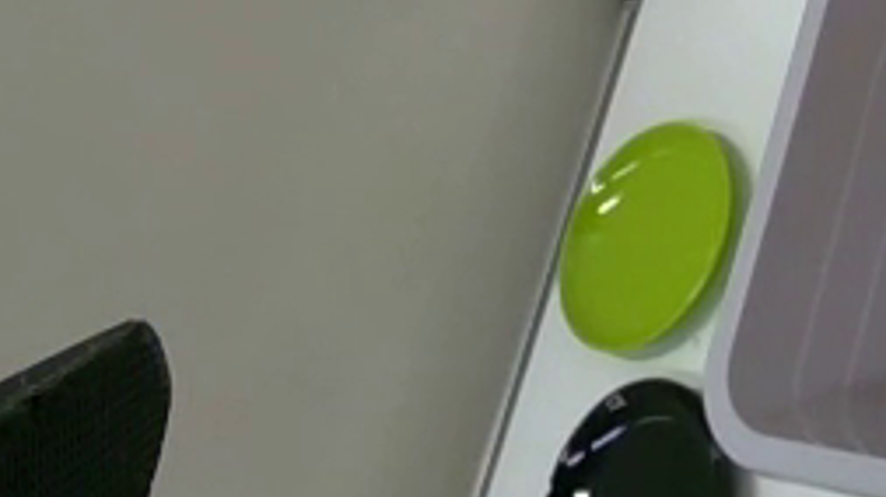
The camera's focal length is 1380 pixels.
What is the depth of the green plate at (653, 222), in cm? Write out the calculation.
Physical span ~ 15.0 cm
Edges: (595, 343), (703, 127)
Apparent span = sqrt((703 - 595)**2 + (343 - 127)**2) = 241 px
Depth = focal length * physical span / apparent span = 1380 * 15.0 / 241 = 85.9 cm
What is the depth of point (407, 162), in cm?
93.8
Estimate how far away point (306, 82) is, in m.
0.892
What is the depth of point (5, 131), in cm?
77.8
